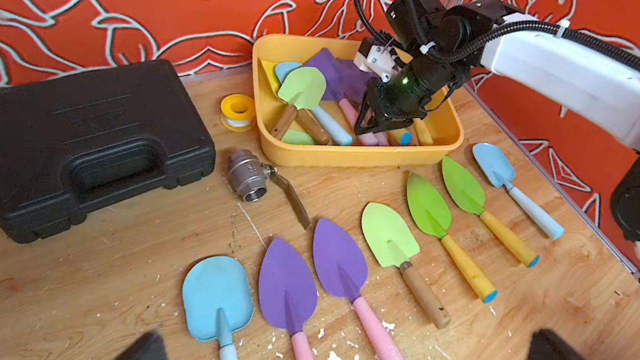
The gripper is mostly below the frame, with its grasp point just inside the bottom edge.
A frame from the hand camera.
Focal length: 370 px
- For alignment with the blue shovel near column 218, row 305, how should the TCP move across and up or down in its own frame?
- The alignment correction needed for the blue shovel near column 218, row 305 in the gripper's own frame is 5.9 in to the left and 10.8 in down.
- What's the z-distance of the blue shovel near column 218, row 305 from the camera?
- 17.3 in from the camera.
